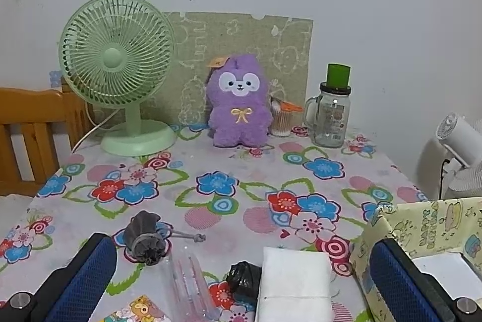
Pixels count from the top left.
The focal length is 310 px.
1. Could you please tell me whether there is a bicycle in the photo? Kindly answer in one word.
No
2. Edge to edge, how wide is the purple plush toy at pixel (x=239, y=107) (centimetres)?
about 13.0 centimeters
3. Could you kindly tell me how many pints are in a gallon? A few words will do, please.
Eight pints
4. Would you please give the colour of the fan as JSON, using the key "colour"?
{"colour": "green"}
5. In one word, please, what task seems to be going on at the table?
Tidying
